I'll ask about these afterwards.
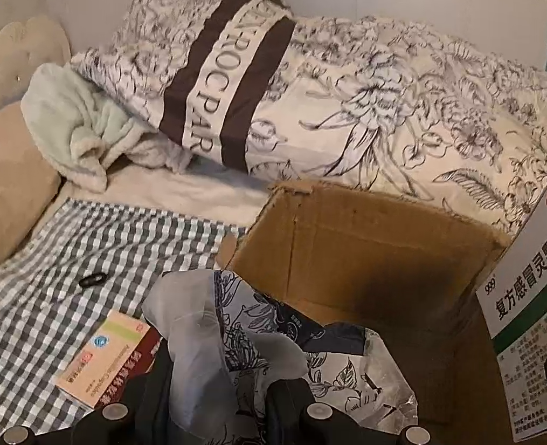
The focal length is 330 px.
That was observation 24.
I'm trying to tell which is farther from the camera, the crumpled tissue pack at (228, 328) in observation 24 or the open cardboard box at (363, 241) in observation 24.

open cardboard box

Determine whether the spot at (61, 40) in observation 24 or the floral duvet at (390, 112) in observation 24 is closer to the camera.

floral duvet at (390, 112) in observation 24

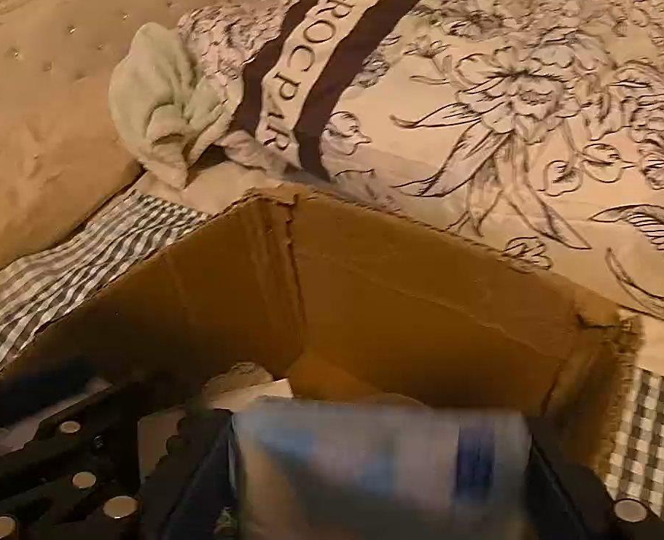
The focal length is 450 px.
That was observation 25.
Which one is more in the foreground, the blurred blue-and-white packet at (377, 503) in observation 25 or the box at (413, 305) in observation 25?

blurred blue-and-white packet

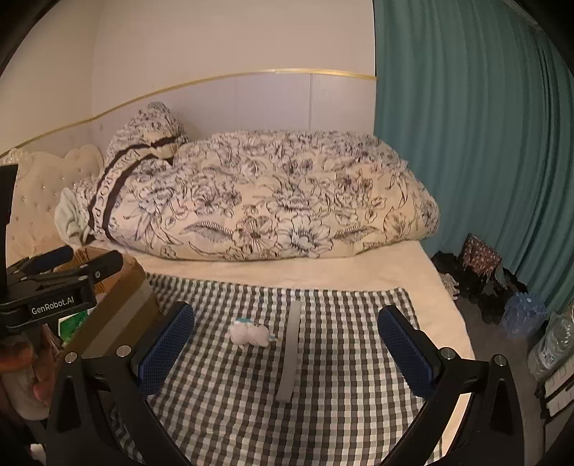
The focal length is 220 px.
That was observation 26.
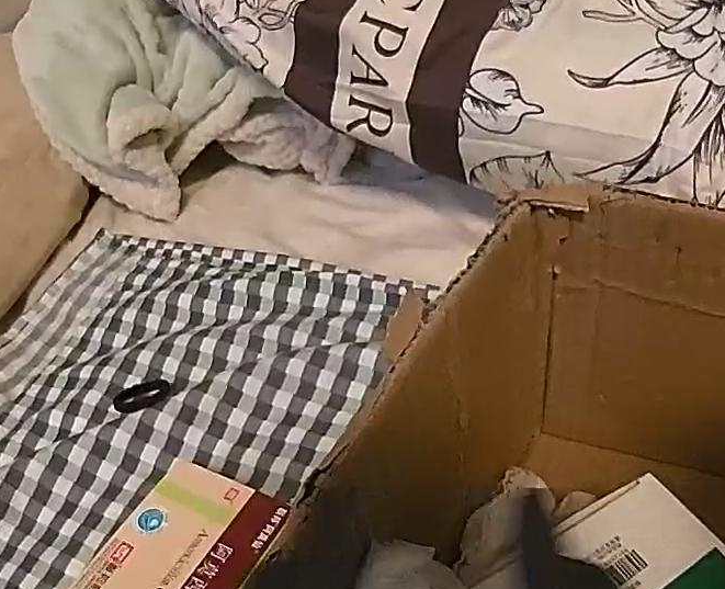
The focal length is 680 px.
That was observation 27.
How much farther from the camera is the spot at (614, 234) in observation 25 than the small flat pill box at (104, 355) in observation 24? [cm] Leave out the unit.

6.1

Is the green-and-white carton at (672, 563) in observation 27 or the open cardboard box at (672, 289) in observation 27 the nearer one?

green-and-white carton

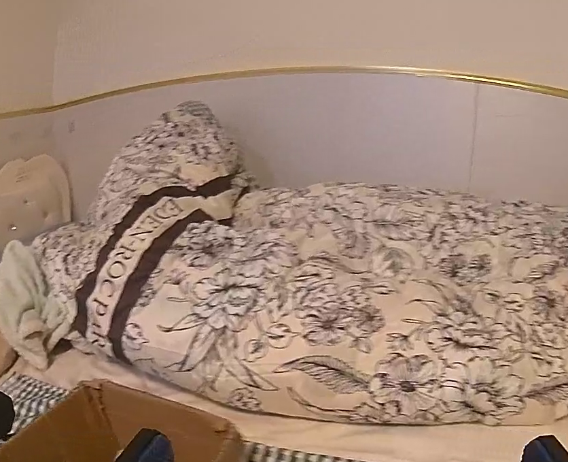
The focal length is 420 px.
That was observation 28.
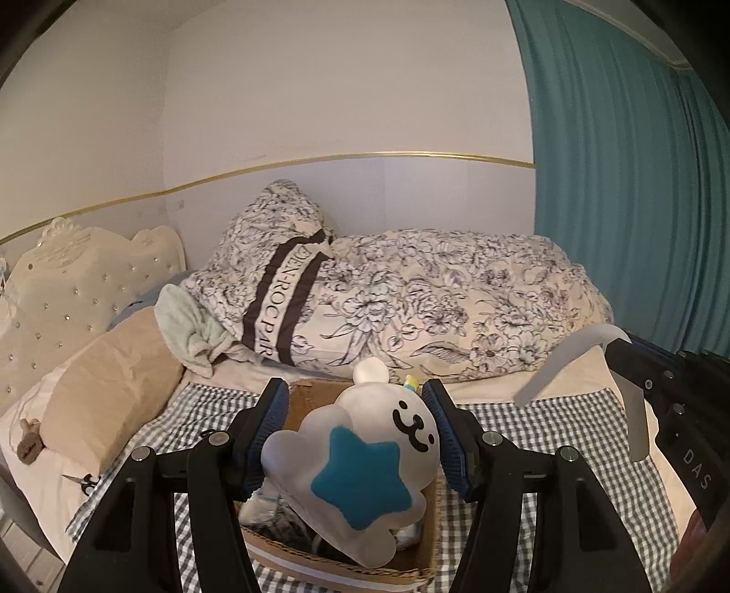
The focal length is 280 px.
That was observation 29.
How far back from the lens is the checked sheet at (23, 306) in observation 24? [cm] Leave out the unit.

31.3

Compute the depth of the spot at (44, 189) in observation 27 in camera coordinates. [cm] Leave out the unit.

53.6

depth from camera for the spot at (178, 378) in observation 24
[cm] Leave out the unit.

8.0

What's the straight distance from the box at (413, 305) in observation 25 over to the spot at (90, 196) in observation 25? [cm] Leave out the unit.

51.4

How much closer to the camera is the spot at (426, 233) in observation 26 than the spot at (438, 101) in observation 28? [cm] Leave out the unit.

55.3

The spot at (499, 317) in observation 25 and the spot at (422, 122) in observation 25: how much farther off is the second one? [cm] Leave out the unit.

17.1

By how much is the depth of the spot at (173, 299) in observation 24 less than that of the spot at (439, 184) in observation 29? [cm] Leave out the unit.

103.9

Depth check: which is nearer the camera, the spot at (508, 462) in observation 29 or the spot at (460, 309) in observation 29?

spot at (508, 462) in observation 29

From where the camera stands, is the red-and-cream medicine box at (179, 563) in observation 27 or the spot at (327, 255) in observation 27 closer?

red-and-cream medicine box at (179, 563) in observation 27

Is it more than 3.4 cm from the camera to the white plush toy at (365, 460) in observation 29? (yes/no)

yes

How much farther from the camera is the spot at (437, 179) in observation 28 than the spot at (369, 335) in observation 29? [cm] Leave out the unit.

57.8

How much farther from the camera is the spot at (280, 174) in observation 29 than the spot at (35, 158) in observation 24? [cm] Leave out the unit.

78.1

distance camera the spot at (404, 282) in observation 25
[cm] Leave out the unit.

24.7

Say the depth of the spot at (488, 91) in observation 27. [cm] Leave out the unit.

41.2

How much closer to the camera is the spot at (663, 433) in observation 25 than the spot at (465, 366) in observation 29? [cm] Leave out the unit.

33.2

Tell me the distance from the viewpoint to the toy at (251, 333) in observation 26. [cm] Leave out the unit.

33.0

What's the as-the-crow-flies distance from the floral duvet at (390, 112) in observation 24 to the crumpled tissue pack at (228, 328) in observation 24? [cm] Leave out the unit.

43.1

